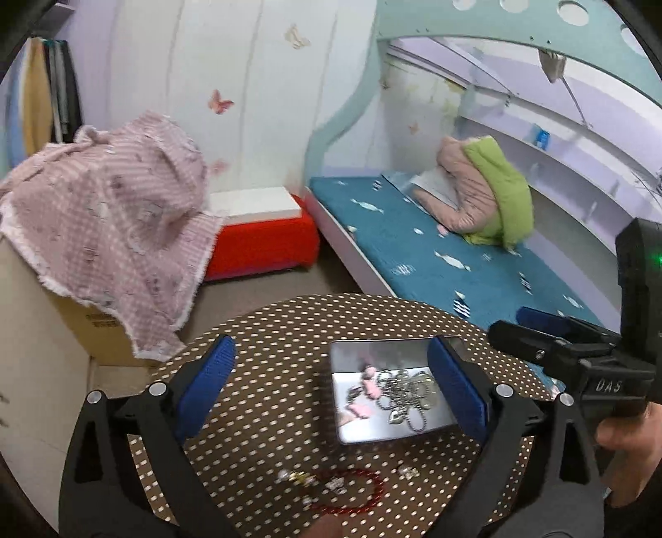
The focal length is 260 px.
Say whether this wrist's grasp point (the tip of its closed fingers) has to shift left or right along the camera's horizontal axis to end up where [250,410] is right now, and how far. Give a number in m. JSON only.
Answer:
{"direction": "left", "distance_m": 0.078}

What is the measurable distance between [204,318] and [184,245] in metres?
0.35

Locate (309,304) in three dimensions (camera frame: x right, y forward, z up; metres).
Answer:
(-0.029, 0.331, -0.050)

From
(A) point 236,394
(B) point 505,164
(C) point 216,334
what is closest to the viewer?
(A) point 236,394

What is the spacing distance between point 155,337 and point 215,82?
1122 mm

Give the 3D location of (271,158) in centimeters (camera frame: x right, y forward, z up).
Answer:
(-32.5, 127.2, 59.0)

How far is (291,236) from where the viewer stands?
1225mm

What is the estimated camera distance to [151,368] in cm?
81.1

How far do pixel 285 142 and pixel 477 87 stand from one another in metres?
1.50

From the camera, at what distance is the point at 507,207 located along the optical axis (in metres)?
1.02

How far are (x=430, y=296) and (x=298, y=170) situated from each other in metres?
1.01

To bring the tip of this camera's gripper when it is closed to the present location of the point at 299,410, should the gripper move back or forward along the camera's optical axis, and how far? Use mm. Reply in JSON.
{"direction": "forward", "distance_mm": 90}

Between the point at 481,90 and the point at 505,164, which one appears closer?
the point at 505,164

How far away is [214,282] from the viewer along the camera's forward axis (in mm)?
1232

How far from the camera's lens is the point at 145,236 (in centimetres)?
63.2

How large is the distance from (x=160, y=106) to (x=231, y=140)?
436 millimetres

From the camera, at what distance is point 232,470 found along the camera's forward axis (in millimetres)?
157

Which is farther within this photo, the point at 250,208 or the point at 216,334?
the point at 250,208

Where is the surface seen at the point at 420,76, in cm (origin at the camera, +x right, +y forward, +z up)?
(56.8, 121.4, 121.2)

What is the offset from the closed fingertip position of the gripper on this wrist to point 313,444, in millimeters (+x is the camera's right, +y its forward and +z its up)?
(-17, 63, -131)

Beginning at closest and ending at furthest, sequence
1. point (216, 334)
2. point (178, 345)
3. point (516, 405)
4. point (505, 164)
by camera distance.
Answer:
point (516, 405)
point (216, 334)
point (178, 345)
point (505, 164)

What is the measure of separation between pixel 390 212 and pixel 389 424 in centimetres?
114.2

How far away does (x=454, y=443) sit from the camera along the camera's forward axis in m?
0.20

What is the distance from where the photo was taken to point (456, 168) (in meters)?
1.15

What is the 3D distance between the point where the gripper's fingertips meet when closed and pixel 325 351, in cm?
16.2

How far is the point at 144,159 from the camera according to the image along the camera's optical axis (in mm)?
577

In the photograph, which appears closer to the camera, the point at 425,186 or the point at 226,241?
the point at 226,241
